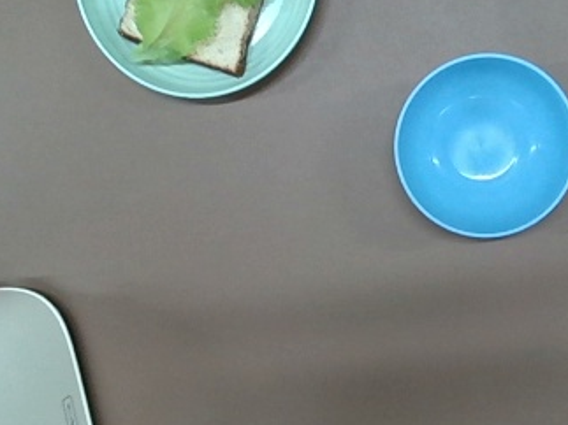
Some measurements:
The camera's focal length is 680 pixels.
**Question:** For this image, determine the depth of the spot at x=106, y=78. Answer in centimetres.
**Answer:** about 59.7cm

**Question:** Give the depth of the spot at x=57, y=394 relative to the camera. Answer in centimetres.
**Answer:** about 57.2cm

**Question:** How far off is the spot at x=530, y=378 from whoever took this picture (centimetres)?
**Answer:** about 54.4cm

